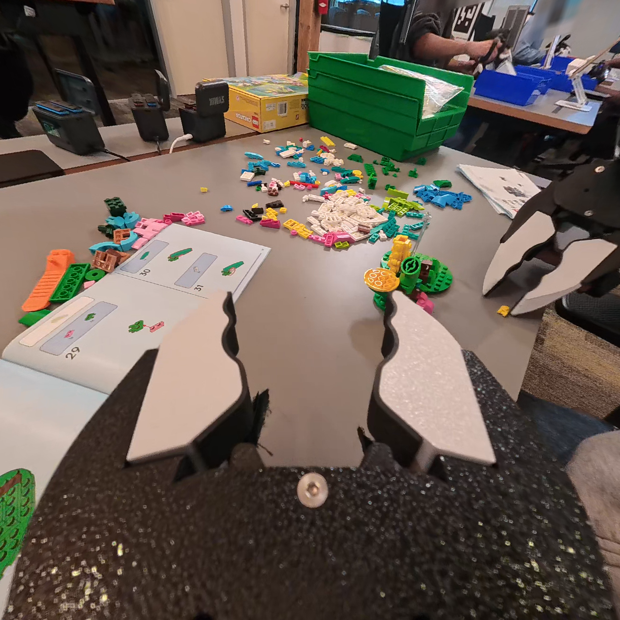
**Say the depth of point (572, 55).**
401.2cm

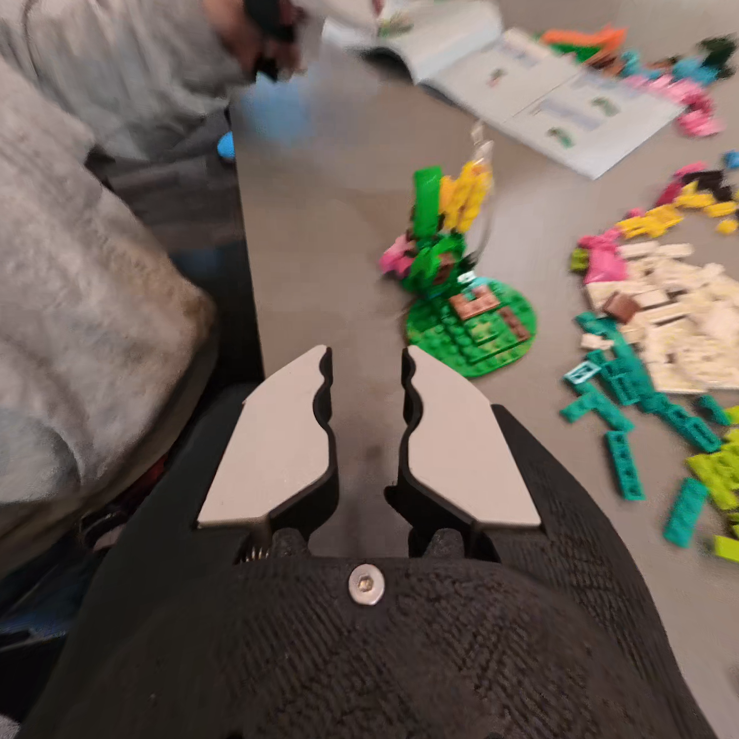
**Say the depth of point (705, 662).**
12.4cm

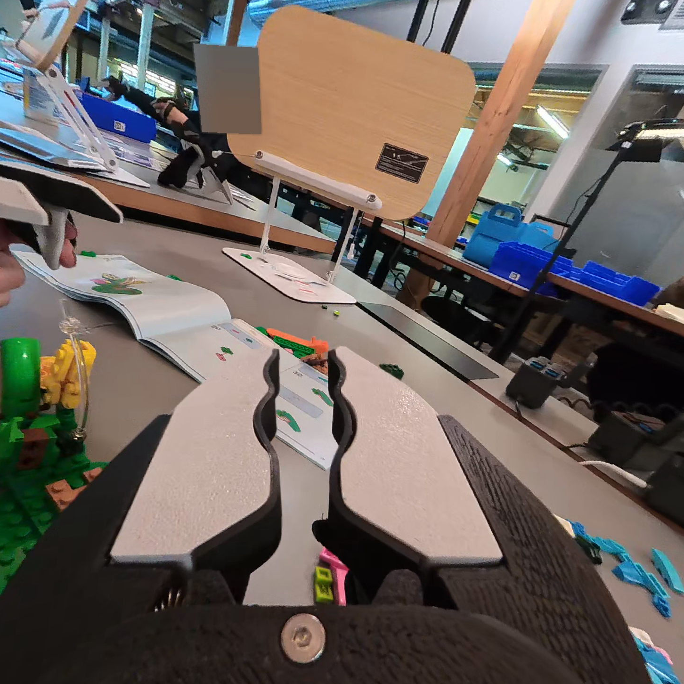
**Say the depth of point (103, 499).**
6.7cm

